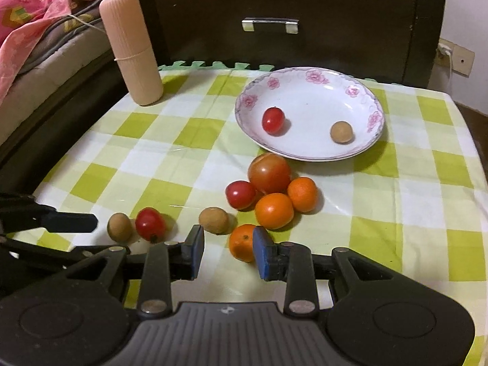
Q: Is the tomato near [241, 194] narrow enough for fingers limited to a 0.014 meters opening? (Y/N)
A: N
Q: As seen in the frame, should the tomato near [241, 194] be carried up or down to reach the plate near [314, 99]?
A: Up
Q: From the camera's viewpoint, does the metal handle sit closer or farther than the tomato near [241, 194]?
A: Farther
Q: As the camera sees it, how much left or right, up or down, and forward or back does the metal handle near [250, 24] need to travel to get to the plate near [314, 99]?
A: 0.084 meters right; 0.136 meters down; 0.026 meters back
